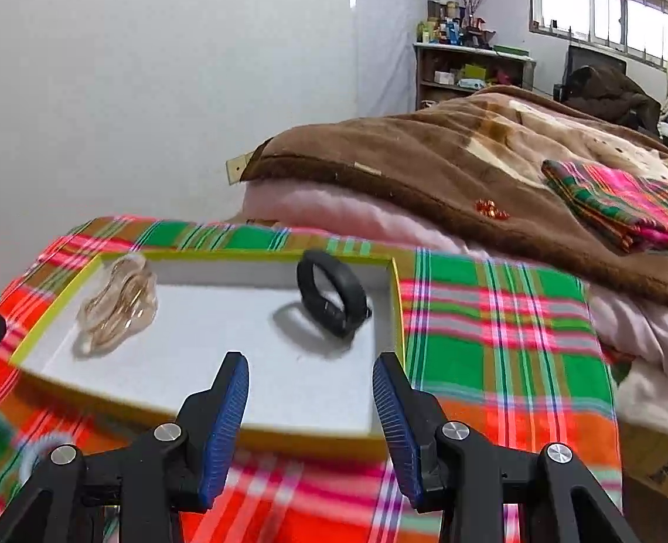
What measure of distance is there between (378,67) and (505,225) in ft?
5.369

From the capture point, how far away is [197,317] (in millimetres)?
272

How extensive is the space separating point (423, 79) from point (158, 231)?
7.212 feet

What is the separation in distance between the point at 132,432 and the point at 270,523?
0.106 metres

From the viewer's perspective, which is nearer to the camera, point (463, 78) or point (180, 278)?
point (180, 278)

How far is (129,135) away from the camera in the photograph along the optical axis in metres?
0.861

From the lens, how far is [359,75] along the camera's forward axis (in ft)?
5.248

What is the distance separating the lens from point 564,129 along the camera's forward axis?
81.0cm

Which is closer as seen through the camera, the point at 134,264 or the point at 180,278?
the point at 134,264

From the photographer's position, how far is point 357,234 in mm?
459

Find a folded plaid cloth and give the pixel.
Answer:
(633,207)

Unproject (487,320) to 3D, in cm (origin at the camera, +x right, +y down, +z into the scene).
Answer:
(12.0, 3.8, 26.2)

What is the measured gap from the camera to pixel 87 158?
2.549 ft

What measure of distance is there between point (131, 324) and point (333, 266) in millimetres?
165

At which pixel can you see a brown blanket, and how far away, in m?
[428,166], 0.511 m

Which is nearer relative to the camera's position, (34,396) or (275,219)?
(34,396)

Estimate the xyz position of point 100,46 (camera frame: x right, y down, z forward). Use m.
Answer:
(-0.611, -0.610, 0.672)

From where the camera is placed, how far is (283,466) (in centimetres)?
17.7

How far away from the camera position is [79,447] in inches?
6.78
